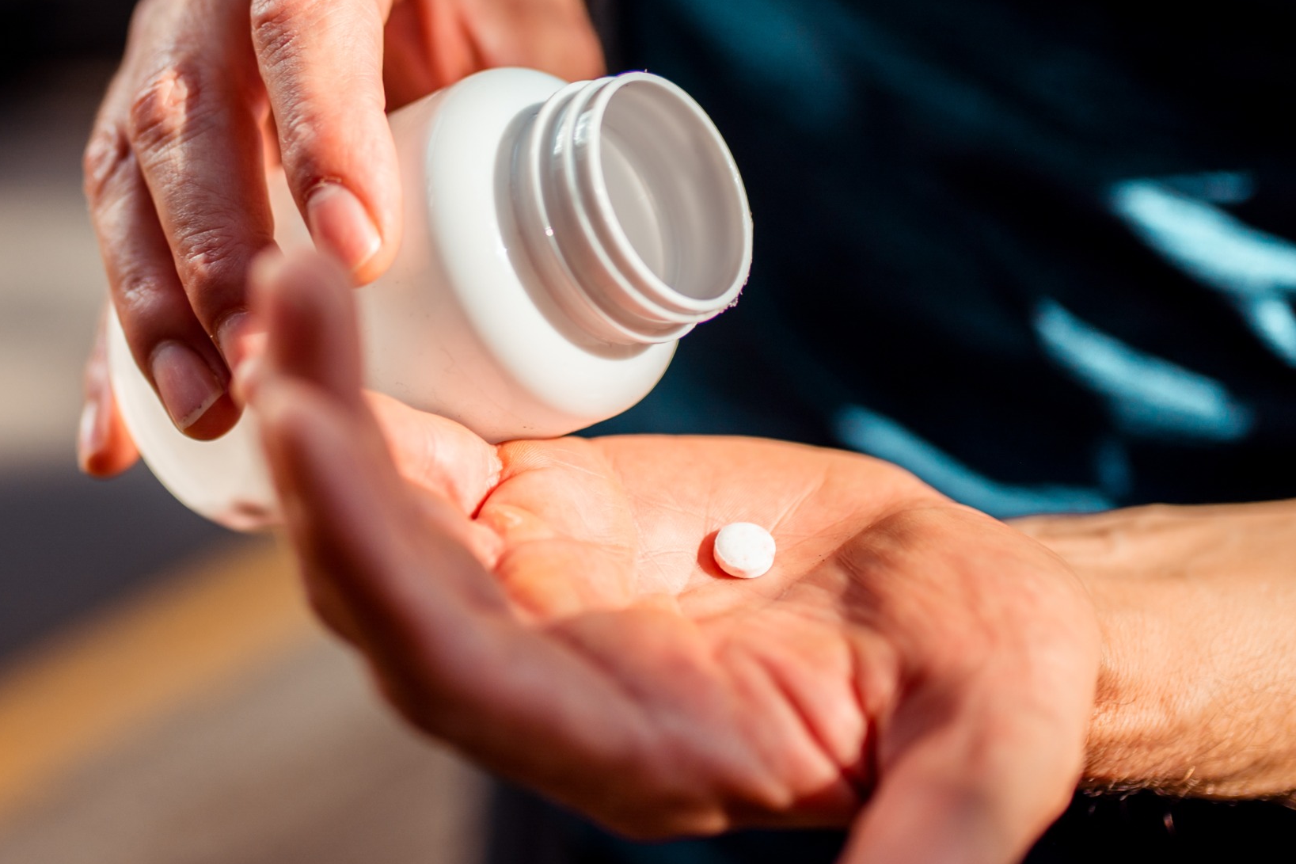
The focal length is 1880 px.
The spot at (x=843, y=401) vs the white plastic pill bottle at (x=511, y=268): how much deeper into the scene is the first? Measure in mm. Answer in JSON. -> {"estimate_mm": 98}
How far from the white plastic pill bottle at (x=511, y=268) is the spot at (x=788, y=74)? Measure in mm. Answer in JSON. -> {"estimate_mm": 129}
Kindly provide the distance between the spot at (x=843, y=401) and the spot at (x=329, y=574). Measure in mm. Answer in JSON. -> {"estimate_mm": 177}
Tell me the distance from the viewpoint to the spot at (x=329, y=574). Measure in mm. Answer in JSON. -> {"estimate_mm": 216}
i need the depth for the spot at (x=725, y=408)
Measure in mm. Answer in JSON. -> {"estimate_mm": 380}
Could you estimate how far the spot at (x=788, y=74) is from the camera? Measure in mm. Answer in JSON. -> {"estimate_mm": 372}
